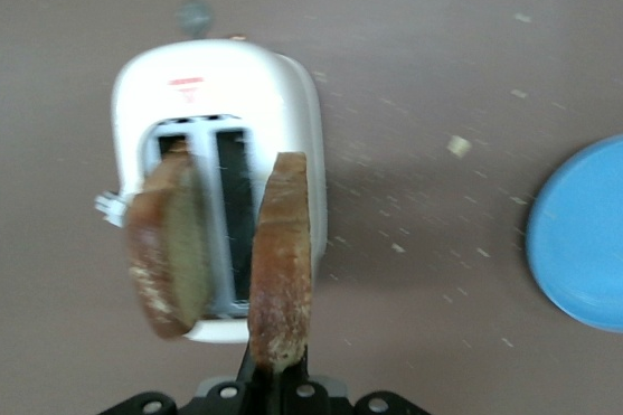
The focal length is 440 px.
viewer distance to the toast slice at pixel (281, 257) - 14 cm.
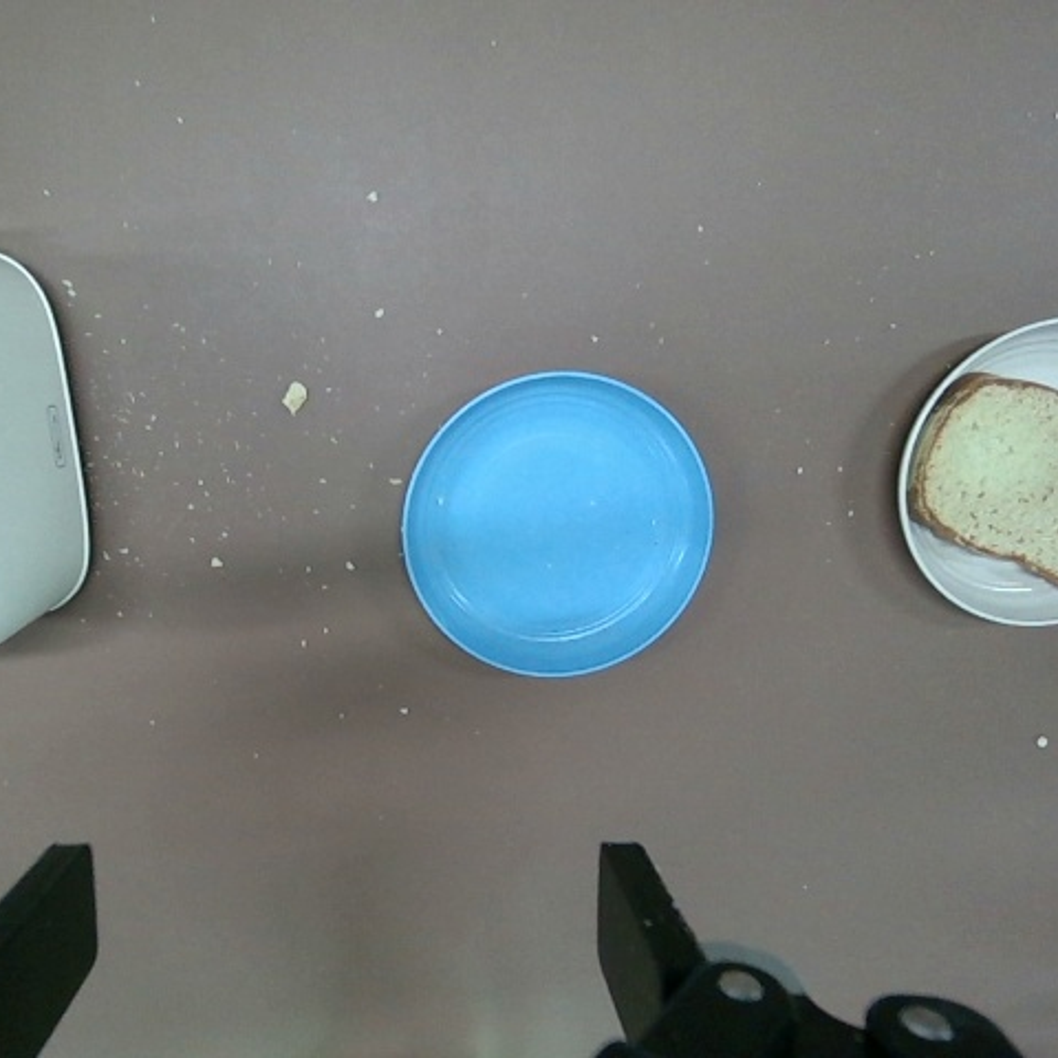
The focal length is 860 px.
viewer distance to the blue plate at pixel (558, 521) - 56 cm.
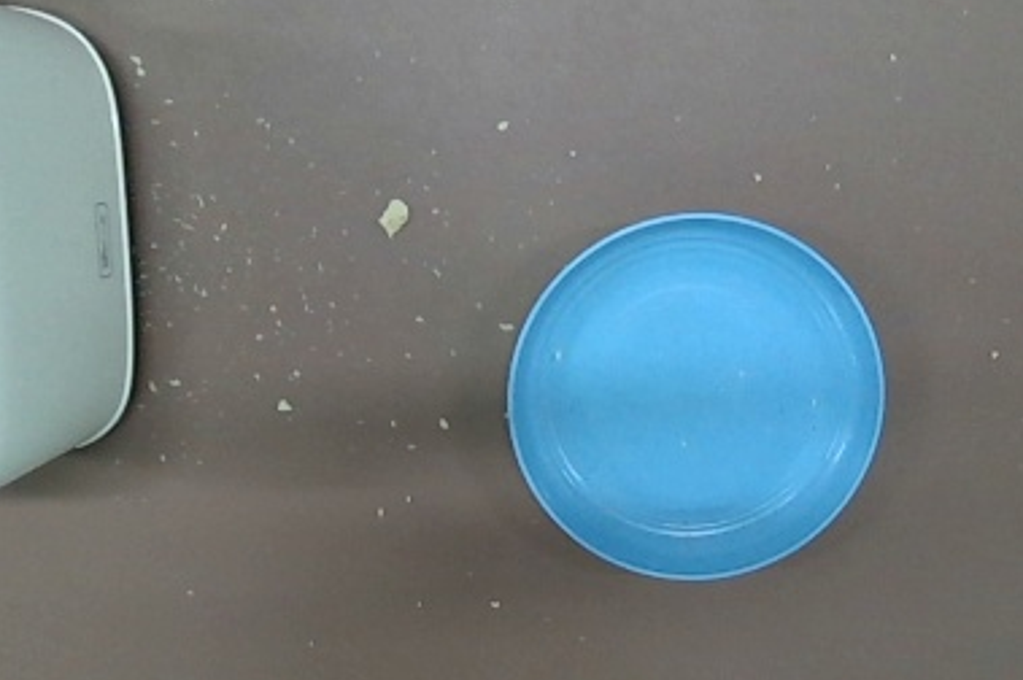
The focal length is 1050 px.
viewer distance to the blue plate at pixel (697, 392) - 57 cm.
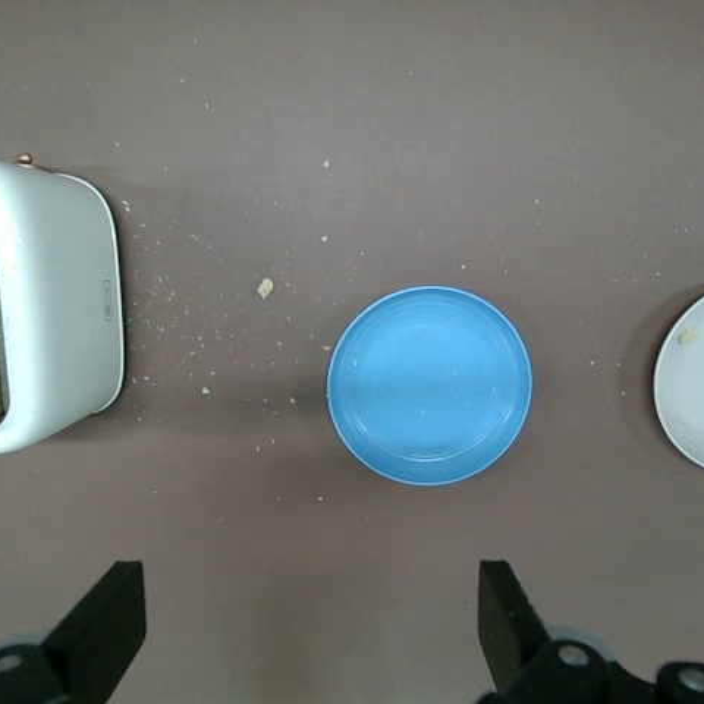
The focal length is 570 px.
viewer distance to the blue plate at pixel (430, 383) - 57 cm.
